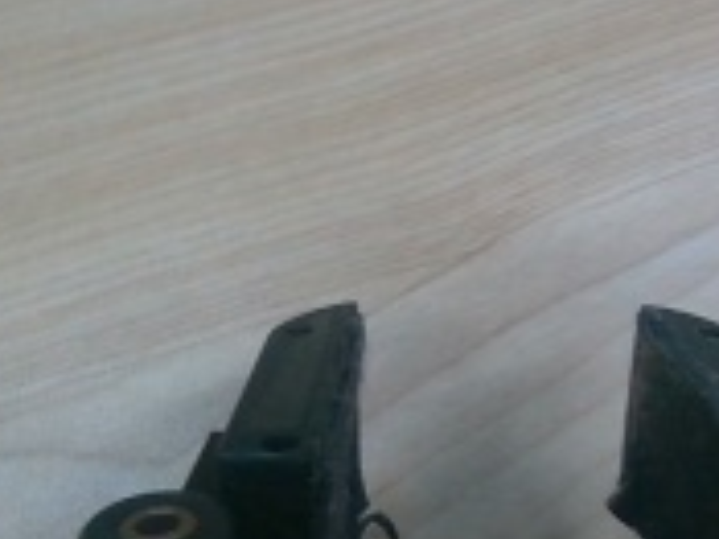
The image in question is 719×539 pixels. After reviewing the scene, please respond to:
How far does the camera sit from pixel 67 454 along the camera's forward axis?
0.125 m

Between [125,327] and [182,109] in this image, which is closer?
[125,327]

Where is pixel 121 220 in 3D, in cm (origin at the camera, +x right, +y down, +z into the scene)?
(-3.8, -0.7, 14.6)

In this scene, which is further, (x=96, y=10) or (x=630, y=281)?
(x=96, y=10)

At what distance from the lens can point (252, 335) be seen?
0.439ft

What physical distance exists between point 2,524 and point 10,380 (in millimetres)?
22

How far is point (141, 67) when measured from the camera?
0.534 ft

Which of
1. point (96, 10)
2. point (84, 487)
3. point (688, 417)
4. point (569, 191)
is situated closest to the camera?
point (688, 417)

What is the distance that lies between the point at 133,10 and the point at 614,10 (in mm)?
88

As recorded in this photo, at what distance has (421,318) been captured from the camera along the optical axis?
0.134m

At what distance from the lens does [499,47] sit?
162mm

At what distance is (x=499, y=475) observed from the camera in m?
0.120

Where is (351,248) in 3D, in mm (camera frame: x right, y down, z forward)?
(-1, -3, 141)

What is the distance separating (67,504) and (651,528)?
77 millimetres

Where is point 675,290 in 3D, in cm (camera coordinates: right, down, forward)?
(4.8, 0.3, 13.4)

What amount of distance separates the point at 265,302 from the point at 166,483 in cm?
3.1

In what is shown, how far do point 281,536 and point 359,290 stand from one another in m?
0.066

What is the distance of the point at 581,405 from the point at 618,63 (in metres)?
0.067

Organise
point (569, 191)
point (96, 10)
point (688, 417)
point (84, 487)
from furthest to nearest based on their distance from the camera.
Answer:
point (96, 10) > point (569, 191) > point (84, 487) > point (688, 417)

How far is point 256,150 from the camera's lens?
152 mm

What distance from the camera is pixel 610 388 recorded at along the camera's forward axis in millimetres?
126

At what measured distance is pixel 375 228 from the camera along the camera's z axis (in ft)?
0.469

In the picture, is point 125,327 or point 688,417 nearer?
point 688,417
